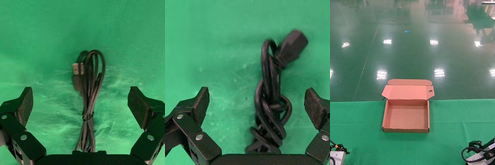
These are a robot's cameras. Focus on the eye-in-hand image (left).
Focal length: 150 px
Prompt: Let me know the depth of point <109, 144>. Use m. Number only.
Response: 0.198

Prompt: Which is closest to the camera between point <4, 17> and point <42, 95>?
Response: point <4, 17>

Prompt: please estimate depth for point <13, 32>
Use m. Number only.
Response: 0.126

